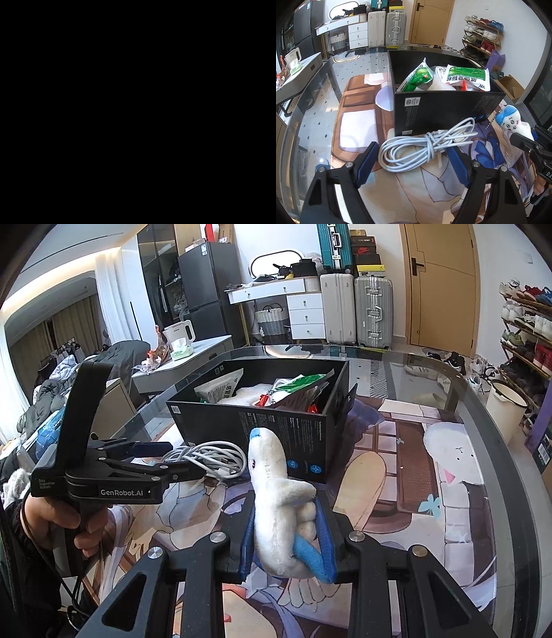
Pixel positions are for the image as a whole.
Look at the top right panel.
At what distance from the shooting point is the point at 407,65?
175 millimetres

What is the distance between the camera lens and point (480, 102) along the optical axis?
0.386 feet

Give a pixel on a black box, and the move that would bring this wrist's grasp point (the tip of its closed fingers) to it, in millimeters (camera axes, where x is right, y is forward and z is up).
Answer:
[439,110], offset (28, -22, 39)

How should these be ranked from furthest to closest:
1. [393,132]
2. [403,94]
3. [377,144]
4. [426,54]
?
[426,54] → [393,132] → [377,144] → [403,94]

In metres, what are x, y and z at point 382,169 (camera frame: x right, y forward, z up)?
(-0.036, 0.107, -0.063)

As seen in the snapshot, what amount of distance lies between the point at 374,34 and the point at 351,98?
184.5 centimetres

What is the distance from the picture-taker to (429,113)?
0.107 metres

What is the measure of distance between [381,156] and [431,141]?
6.1 centimetres

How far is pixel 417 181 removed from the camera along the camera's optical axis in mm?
103

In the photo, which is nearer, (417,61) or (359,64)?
(417,61)

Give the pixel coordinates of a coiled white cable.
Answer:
(422, 148)

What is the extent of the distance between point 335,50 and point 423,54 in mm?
2172

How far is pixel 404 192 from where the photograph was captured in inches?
3.65

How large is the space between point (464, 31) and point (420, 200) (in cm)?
210.4

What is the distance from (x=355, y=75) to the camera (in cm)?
22.6

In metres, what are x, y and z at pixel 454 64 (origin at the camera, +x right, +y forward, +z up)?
(0.086, 0.195, 0.106)

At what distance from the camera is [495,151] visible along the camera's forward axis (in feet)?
0.450

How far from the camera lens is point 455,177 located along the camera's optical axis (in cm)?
10.9

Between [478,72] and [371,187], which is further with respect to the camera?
[478,72]

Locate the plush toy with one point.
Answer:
(512, 122)
